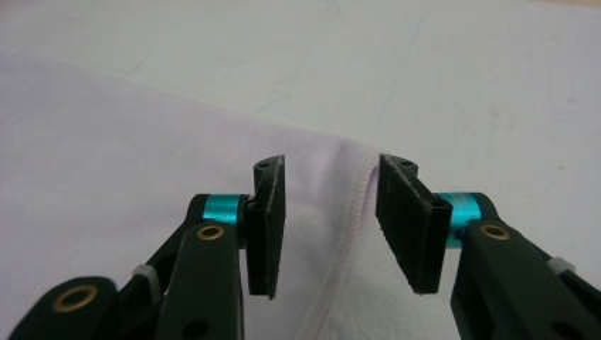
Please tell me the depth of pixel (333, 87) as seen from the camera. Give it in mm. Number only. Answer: 211
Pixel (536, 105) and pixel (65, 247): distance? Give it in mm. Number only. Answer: 276
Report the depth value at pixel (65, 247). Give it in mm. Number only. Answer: 163
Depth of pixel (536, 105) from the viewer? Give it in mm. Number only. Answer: 180
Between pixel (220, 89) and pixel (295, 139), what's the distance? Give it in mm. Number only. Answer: 77
